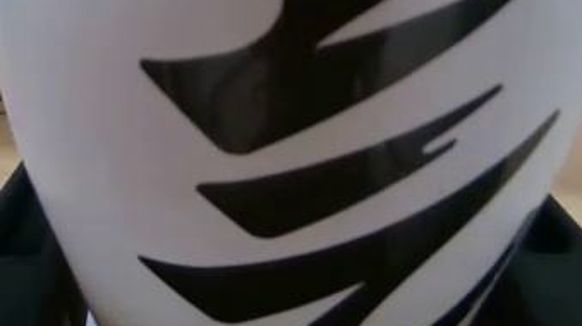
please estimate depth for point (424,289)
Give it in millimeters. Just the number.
70
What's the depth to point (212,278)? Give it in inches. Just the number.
2.6
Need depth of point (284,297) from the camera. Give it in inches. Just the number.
2.6
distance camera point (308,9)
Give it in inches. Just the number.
1.9
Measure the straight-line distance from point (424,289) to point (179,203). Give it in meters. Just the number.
0.031
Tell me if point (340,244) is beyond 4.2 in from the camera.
no
